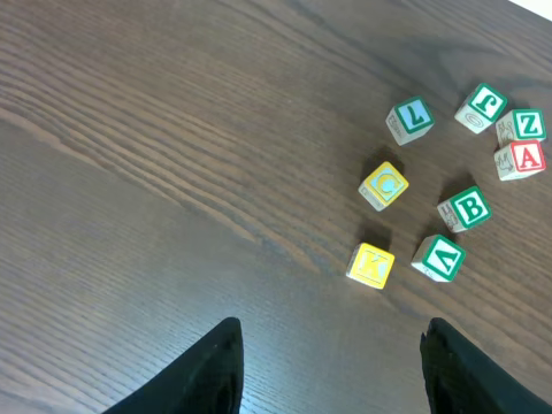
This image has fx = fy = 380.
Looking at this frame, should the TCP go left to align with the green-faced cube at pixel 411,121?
No
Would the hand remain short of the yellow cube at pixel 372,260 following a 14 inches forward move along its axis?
No
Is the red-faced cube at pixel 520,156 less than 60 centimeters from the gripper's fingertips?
Yes
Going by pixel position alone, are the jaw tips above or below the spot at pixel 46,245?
The jaw tips appear below the spot at pixel 46,245 in the photo.
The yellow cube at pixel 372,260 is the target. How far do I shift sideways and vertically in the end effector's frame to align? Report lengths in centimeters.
Shift 3.4 centimeters to the right and 10.3 centimeters down.
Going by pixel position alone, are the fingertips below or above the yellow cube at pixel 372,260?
In the shot, the fingertips are below the yellow cube at pixel 372,260.
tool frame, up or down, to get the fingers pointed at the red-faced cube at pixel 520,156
It's down in the gripper's frame.
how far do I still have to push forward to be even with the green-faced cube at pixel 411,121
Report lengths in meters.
That'd be 0.263 meters.
